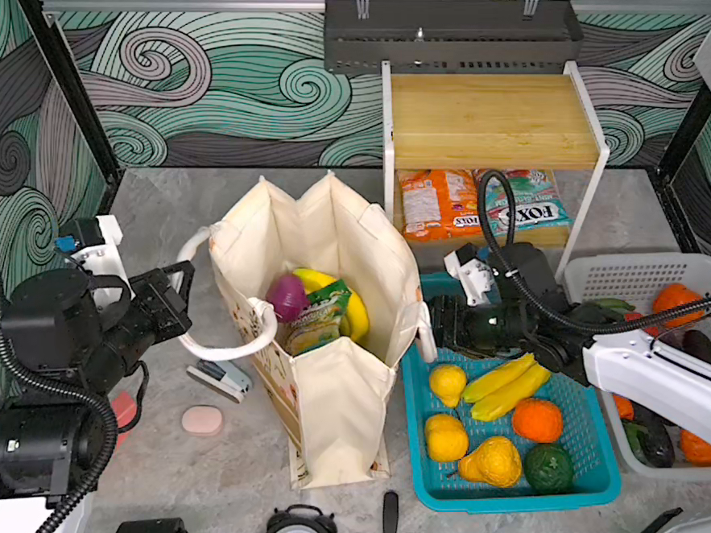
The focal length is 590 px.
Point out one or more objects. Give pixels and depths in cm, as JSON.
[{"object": "yellow lemon", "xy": [448, 382], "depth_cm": 88.4}, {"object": "green avocado", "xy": [547, 465], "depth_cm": 79.7}, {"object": "yellow orange bottom", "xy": [448, 440], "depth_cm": 82.0}, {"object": "pink round sponge", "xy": [198, 420], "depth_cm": 87.8}, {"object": "black handled screwdriver", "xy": [390, 503], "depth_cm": 80.9}, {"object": "orange tangerine", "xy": [539, 420], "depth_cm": 83.3}]
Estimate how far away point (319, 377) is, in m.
0.67
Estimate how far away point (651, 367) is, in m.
0.54
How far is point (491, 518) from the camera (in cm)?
80.6
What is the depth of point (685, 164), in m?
1.23
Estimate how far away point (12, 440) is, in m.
0.43
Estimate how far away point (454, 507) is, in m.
0.72
